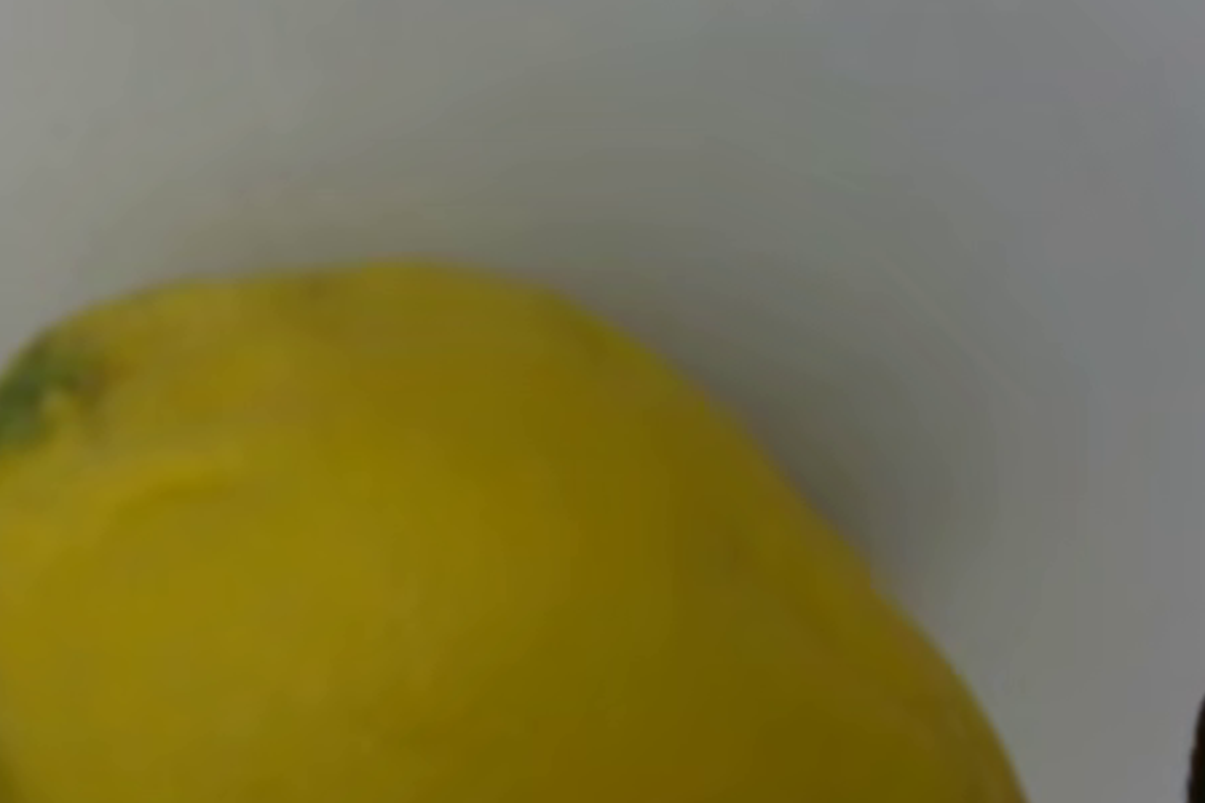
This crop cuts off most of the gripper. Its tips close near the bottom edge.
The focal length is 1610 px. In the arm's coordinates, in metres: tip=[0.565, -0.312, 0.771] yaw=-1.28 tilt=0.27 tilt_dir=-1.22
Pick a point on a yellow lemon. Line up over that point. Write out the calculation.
Yellow lemon: pixel (416, 665)
Where the gripper would land: (590, 796)
Error right in the image ≈ -0.015 m
Error up in the image ≈ 0.023 m
Image right, in the arm's axes = (cos(yaw), sin(yaw)) = (cos(-1.28), sin(-1.28)) = (0.287, -0.958)
Image up, in the arm's axes = (-sin(yaw), cos(yaw)) = (0.958, 0.287)
Move = error right × image right + error up × image up = -0.015 × (0.287, -0.958) + 0.023 × (0.958, 0.287) = (0.018, 0.021) m
New position = tip + move = (0.565, -0.312) + (0.018, 0.021) = (0.583, -0.291) m
Length of the move = √(0.018² + 0.021²) = 0.028 m
Lined up already (within 0.02 m)? 0.028 ≥ 0.02, so no
